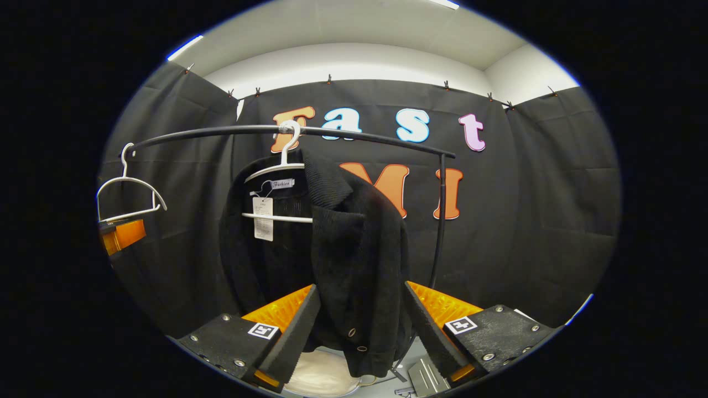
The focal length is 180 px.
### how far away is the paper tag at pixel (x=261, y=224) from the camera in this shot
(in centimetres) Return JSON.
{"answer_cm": 31.8}

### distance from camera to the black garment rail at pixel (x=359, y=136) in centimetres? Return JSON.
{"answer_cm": 34.1}

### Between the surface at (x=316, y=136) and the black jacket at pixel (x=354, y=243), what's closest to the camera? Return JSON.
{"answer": "black jacket at pixel (x=354, y=243)"}

